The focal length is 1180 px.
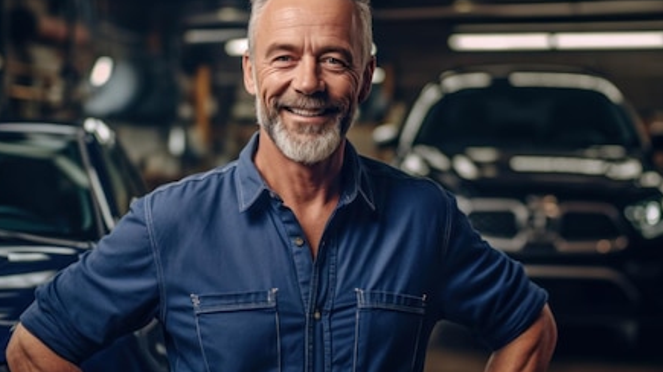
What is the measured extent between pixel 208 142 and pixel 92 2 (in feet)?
18.8

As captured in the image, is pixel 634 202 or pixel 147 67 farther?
pixel 147 67

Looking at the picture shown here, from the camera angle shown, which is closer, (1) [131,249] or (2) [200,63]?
(1) [131,249]

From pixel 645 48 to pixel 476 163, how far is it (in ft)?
52.3

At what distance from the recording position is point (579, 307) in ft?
23.2

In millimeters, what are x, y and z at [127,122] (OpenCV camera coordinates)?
(-2840, -879, 16271)

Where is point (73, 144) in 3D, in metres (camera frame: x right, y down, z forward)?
(-0.96, -0.16, 4.36)

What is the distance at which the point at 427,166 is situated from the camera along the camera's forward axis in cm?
753

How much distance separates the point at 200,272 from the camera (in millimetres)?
2181

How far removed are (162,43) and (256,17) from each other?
16.7m

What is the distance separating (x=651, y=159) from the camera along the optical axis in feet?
25.4

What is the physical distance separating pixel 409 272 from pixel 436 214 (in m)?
0.15

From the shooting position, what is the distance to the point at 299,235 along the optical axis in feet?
7.29

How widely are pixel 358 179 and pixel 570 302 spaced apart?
501 centimetres

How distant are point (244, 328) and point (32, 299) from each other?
120 cm

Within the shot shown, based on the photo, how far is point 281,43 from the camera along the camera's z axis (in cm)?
222

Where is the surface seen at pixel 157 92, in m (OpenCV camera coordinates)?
(-2.32, -1.25, 15.66)

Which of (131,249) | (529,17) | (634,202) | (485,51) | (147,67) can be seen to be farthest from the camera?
(485,51)

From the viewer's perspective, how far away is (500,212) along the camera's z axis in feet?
23.6

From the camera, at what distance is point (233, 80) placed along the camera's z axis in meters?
25.0

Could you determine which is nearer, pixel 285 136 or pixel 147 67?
pixel 285 136

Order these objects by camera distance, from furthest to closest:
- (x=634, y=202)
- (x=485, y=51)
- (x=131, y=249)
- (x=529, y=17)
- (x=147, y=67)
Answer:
(x=485, y=51), (x=529, y=17), (x=147, y=67), (x=634, y=202), (x=131, y=249)

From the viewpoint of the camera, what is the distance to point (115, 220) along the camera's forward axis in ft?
13.2
